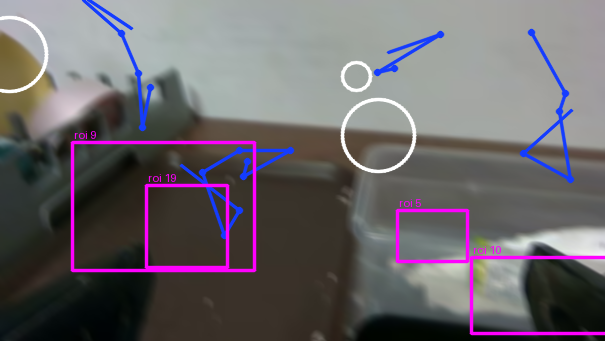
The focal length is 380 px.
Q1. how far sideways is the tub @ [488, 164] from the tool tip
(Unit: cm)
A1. Right by 13.8 centimetres.

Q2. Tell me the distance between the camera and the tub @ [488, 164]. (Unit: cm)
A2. 33.9 centimetres.

